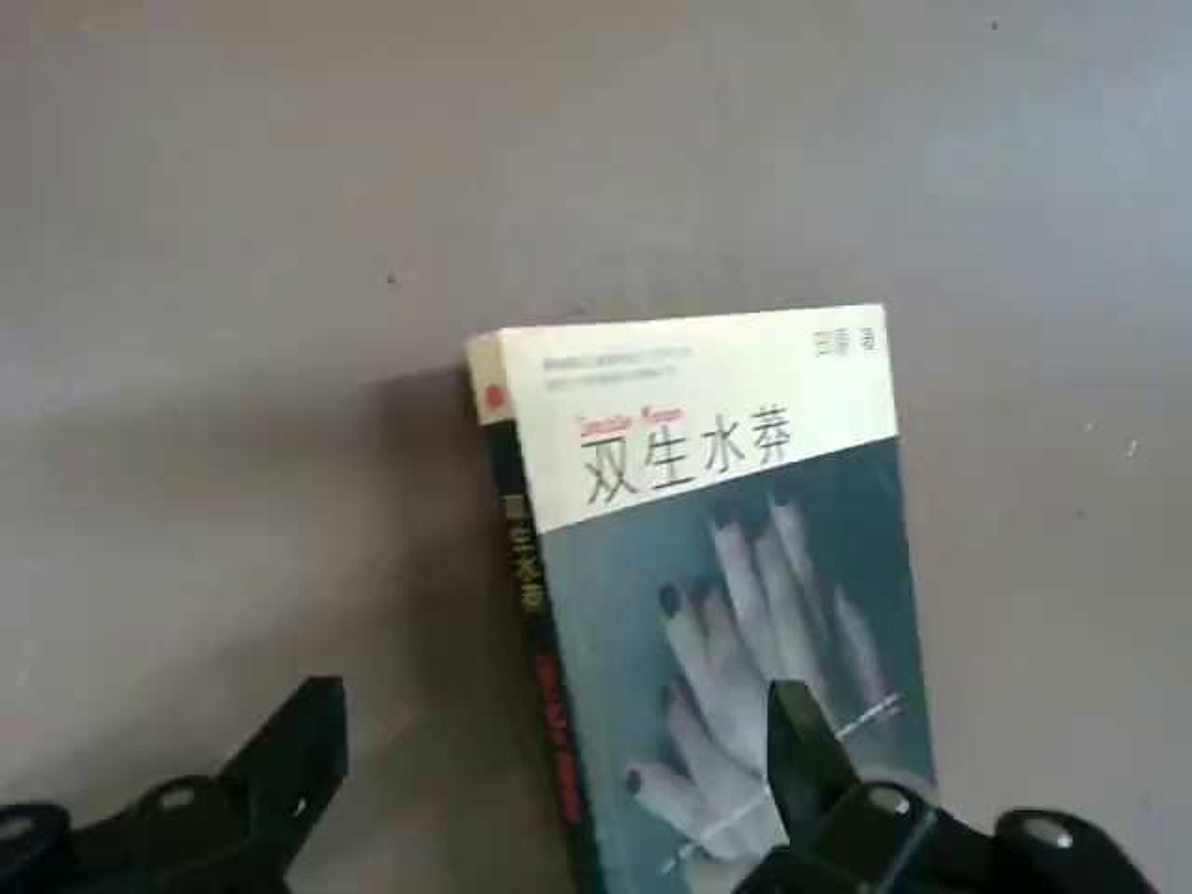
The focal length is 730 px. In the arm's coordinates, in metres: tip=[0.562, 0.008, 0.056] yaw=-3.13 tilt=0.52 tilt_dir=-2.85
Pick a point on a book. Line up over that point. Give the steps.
Book: pixel (697, 470)
Spot straight below the gripper: (476, 637)
Offset right in the picture: about 0.058 m
Offset up in the picture: about 0.048 m
Picture right, in the arm's axes = (cos(yaw), sin(yaw)) = (cos(-3.13), sin(-3.13)) = (-1.000, -0.012)
Picture up, in the arm's axes = (-sin(yaw), cos(yaw)) = (0.012, -1.000)
Move = offset right * picture right + offset up * picture up = 0.058 * (-1.000, -0.012) + 0.048 * (0.012, -1.000) = (-0.057, -0.049) m
Goal = tip + move = (0.562, 0.008) + (-0.057, -0.049) = (0.505, -0.041) m
Length of the move = sqrt((-0.057)^2 + (-0.049)^2) = 0.075 m
Lined up to begin with (within 0.02 m)? 0.075 >= 0.02, so no
